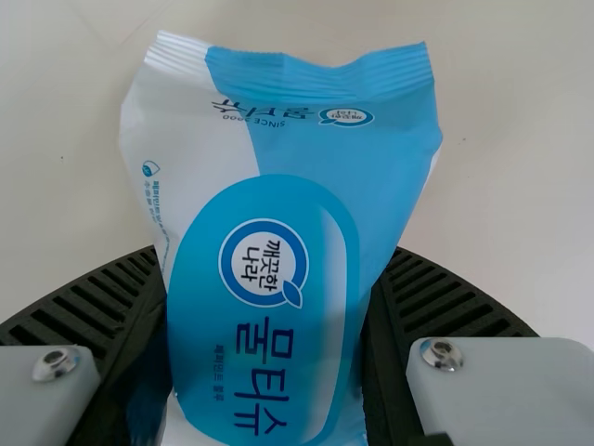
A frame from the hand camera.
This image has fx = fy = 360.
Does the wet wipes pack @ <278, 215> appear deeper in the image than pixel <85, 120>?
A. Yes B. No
B

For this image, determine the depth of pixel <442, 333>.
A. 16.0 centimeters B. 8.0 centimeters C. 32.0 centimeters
B

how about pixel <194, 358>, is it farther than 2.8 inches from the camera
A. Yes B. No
A

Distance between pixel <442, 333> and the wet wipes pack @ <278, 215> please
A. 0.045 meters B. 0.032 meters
A

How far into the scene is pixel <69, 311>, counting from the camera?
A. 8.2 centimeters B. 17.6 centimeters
A

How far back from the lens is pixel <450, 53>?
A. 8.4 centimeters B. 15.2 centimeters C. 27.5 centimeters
B

